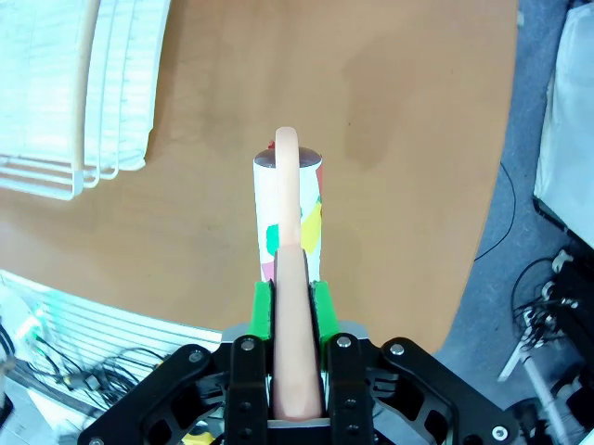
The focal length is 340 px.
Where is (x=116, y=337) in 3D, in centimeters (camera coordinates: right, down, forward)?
(-43.1, 26.1, 69.3)

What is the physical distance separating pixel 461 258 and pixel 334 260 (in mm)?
181

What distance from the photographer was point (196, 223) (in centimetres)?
45.2

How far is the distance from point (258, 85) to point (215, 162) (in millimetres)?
112

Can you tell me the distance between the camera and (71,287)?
0.531 m

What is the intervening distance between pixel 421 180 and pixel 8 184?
705 millimetres

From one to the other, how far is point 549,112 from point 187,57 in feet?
3.999

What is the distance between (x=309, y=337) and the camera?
11.9cm

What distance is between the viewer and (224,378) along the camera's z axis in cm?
10.1

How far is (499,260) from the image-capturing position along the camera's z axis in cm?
119.3

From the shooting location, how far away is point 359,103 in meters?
0.369

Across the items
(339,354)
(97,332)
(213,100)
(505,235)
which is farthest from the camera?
(505,235)

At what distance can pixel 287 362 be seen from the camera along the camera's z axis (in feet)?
0.354

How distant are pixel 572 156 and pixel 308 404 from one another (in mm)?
1200

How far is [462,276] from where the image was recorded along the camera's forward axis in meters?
0.444

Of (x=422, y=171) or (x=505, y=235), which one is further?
(x=505, y=235)

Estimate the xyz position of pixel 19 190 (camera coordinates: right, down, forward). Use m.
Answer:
(-0.520, -0.071, 0.470)

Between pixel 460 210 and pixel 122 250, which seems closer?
pixel 460 210

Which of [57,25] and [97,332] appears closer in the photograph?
[57,25]

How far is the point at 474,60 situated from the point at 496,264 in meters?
1.113

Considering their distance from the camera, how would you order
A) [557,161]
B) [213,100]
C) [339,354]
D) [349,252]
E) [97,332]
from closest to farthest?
[339,354] < [213,100] < [349,252] < [97,332] < [557,161]

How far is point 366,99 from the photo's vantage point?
14.42 inches

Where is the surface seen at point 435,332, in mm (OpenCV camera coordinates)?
(218, 164, 483)
